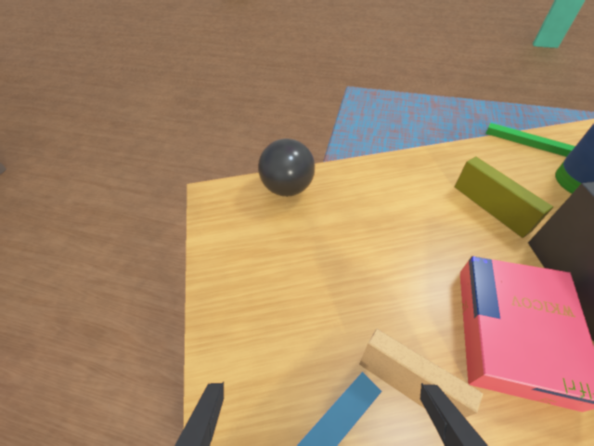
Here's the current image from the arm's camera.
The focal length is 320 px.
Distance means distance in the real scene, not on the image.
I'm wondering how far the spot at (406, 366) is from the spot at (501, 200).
About 0.194 meters
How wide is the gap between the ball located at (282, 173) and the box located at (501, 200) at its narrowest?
About 0.144 meters
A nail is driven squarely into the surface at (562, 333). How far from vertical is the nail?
About 0°
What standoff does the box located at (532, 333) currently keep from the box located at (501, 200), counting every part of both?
About 0.049 meters
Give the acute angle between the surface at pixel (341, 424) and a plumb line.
About 90°
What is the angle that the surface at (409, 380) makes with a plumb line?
About 0°
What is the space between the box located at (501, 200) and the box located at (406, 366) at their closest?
About 0.168 meters
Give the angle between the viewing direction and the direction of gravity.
About 39°
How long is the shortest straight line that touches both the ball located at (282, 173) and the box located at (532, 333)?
About 0.152 meters
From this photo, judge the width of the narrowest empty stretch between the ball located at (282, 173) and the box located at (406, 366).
About 0.151 meters
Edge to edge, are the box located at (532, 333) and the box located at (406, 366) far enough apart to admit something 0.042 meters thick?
No
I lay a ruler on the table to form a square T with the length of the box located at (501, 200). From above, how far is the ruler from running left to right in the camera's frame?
About 30°
